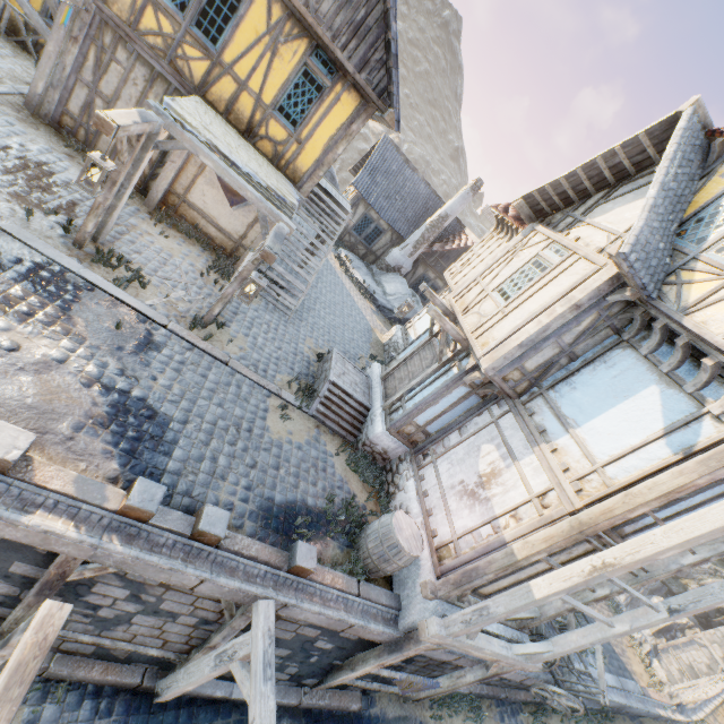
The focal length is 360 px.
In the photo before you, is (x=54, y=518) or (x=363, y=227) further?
(x=363, y=227)

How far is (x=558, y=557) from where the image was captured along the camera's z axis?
6883 millimetres

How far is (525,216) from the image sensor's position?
1009cm

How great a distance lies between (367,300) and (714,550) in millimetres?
15524

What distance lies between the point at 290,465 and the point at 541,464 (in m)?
4.95

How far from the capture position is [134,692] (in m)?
6.24

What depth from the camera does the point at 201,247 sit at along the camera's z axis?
10.5 metres

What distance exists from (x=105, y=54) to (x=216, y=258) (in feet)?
16.1

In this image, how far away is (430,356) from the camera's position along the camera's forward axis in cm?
995

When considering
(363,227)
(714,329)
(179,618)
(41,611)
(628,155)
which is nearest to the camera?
(41,611)

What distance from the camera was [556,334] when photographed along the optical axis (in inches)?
283

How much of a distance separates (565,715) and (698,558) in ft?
29.1

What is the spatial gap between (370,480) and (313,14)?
10.6 m

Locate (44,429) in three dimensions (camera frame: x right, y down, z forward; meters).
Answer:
(-4.20, 0.89, 4.80)

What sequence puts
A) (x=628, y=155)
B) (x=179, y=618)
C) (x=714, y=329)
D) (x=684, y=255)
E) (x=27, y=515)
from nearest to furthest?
(x=27, y=515)
(x=714, y=329)
(x=179, y=618)
(x=684, y=255)
(x=628, y=155)

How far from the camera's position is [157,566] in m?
4.74

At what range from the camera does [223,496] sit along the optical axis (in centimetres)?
605

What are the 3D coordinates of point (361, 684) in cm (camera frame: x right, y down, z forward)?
(-1, 705, 791)

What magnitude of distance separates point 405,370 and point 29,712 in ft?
31.0

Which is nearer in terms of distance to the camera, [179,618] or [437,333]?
[179,618]

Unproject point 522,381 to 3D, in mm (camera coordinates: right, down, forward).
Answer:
(3451, 427, 7805)

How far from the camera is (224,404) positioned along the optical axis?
7348 mm

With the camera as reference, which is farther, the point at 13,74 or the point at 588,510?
the point at 13,74
